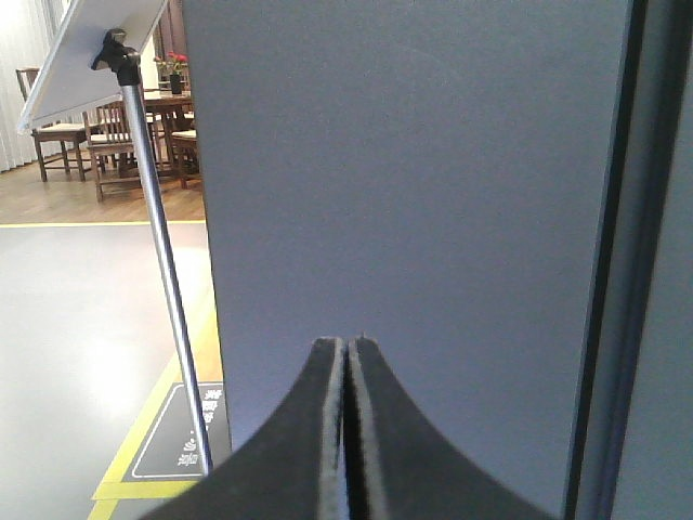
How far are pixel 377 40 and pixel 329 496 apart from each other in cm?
48.9

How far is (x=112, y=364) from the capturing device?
197.1 cm

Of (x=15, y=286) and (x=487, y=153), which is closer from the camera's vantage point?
(x=487, y=153)

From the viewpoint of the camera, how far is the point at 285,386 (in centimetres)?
59.9

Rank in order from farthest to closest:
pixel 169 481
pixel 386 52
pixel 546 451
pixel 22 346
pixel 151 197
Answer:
1. pixel 22 346
2. pixel 169 481
3. pixel 151 197
4. pixel 546 451
5. pixel 386 52

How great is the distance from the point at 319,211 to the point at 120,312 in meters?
2.09

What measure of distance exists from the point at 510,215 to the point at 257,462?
0.51 m

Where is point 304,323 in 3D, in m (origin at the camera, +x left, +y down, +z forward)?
(0.051, 0.089, 0.580)

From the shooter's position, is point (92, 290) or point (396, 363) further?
point (92, 290)

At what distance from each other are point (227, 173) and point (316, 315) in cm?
17.7

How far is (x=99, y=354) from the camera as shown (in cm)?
204.0

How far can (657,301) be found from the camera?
519 mm

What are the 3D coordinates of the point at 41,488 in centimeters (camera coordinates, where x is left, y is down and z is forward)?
(83.3, 66.0, 143.1)

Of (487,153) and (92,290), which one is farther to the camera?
(92,290)

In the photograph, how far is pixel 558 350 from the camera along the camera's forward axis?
0.59 m

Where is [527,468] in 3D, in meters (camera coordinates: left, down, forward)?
(-0.208, 0.269, 0.639)

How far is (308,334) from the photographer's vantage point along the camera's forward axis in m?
0.58

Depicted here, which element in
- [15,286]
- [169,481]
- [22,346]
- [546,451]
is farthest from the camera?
[15,286]

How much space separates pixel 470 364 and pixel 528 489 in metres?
0.19

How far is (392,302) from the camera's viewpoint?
576 mm

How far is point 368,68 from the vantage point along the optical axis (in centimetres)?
50.7

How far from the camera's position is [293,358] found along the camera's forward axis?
0.59m
